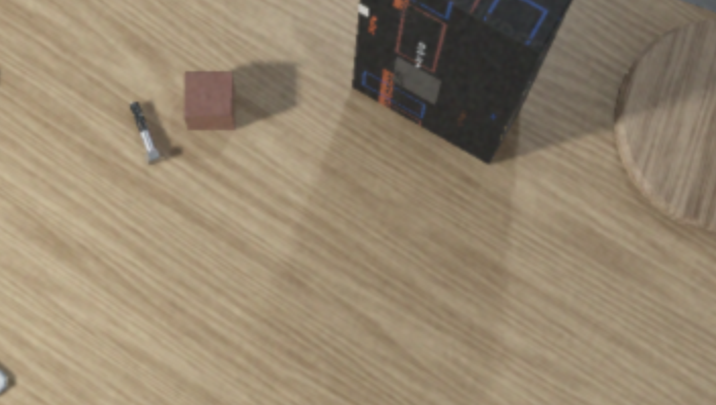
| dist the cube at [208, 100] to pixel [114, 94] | 0.062 meters |
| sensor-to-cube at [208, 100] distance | 0.744 meters |
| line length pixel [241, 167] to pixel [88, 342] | 0.127 meters |
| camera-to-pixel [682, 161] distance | 0.757 meters |
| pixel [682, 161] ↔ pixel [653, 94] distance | 0.043 meters |
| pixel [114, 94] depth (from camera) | 0.770 meters |
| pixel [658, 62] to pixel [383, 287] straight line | 0.207 meters |
